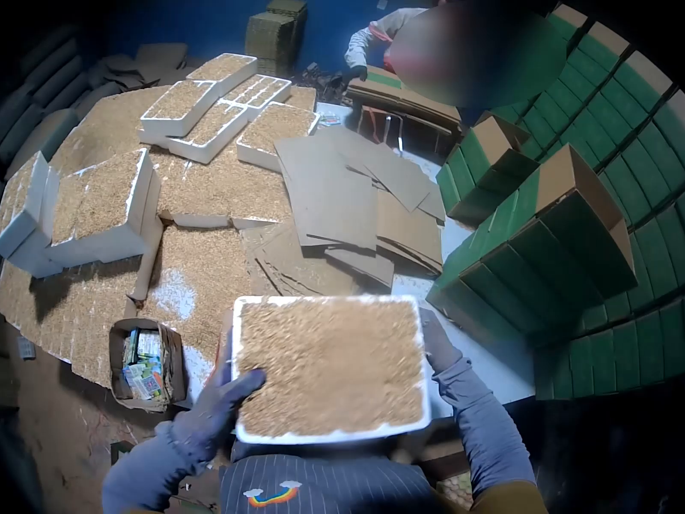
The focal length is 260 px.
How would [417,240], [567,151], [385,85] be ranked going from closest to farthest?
1. [567,151]
2. [417,240]
3. [385,85]

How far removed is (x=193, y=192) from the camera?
2.073ft

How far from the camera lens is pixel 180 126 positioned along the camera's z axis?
1.949 feet

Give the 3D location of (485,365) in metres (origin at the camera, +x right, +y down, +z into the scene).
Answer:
(0.446, 0.339, 0.684)

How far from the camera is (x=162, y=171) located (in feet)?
2.15

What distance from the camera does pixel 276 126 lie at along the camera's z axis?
0.70 metres

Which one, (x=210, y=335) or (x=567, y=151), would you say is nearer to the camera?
(x=567, y=151)

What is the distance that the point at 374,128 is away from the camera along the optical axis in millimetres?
877

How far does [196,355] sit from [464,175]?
3.216 feet

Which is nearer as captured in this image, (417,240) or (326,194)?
(326,194)

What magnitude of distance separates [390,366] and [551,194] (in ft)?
1.19

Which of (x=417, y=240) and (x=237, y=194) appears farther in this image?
(x=417, y=240)

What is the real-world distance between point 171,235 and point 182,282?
0.15 metres

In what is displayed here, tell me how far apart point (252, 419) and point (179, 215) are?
581 millimetres

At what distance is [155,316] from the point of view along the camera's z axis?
546mm

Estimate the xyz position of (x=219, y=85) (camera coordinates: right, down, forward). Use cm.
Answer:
(-42.7, -59.3, 68.9)

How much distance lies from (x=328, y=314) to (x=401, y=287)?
45.8cm

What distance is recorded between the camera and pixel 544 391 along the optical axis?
0.60 meters

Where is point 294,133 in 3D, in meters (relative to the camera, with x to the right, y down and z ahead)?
(-0.144, -0.363, 0.707)

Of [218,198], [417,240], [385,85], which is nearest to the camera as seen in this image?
[218,198]

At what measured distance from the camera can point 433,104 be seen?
2.726 feet

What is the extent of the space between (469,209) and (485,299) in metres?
0.40

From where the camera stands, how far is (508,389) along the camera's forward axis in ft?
2.14
